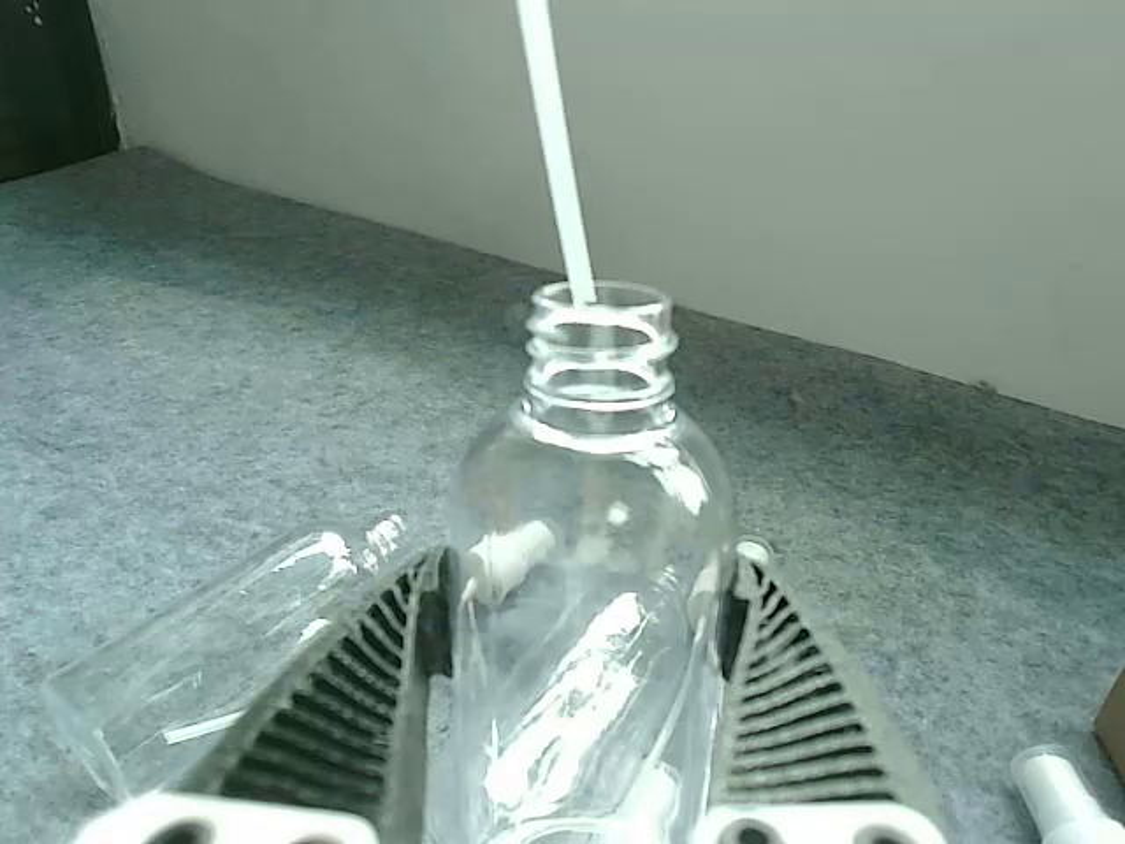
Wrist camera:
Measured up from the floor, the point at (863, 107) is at 0.13 meters.
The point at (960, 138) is 0.12 meters above the floor.
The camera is 0.21 meters above the floor.
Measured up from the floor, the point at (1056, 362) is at 0.02 meters.
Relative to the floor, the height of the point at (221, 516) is 0.00 meters.
